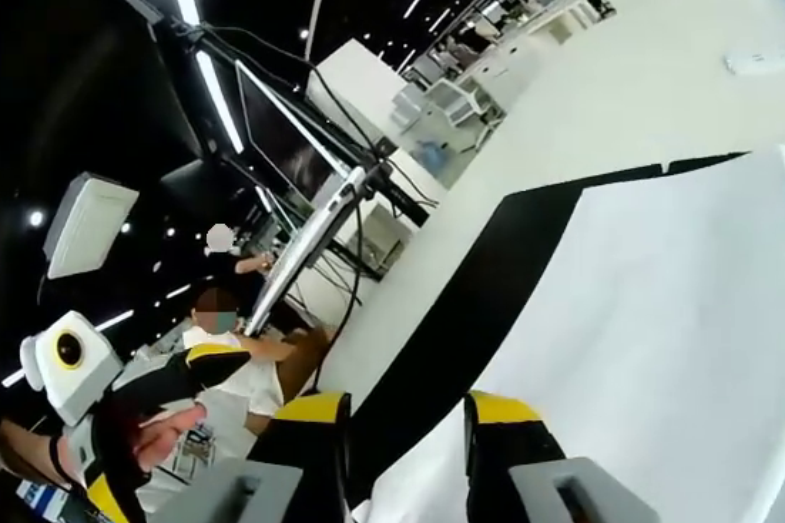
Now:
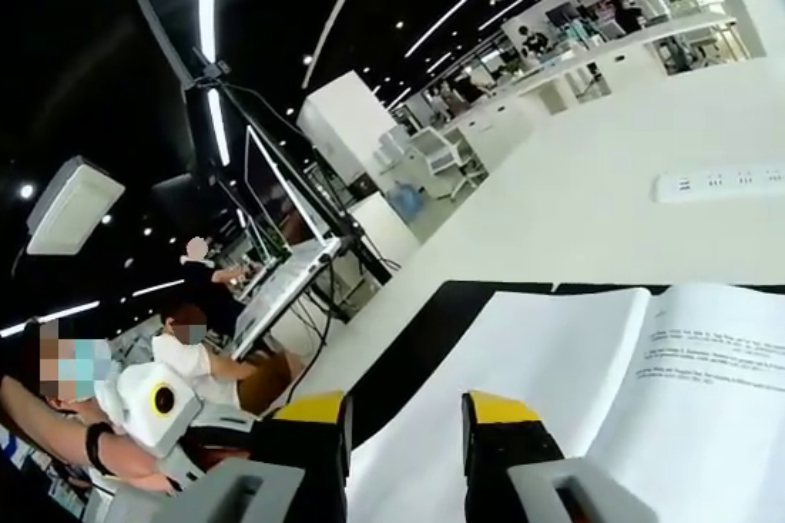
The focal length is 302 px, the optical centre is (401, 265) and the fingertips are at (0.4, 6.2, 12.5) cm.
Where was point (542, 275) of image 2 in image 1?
[638, 161]
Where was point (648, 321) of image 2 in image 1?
out of view
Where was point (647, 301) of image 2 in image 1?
out of view
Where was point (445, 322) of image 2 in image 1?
[522, 238]
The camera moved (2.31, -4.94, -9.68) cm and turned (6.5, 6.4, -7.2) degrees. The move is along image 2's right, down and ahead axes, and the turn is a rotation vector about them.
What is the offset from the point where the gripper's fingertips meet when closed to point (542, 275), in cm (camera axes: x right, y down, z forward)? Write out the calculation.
In image 1: (638, 161)
Lens distortion: too large to triangulate
Depth by eye ≈ 29.3 cm
Right of the camera ≈ 14.8 cm
Down from the camera ≈ 1.1 cm
Offset = (right, down, depth) − fingertips = (14.8, 1.1, 29.3) − (0.4, 6.2, 12.5) = (14.4, -5.1, 16.8) cm
Between the fingers? no
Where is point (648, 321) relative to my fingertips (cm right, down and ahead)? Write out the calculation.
In image 1: out of view, so can't triangulate
Depth by eye ≈ 15.0 cm
Right of the camera ≈ 16.7 cm
Down from the camera ≈ 3.8 cm
Offset = (right, down, depth) − fingertips = (16.7, 3.8, 15.0) − (0.4, 6.2, 12.5) = (16.3, -2.4, 2.5) cm
Between the fingers? no
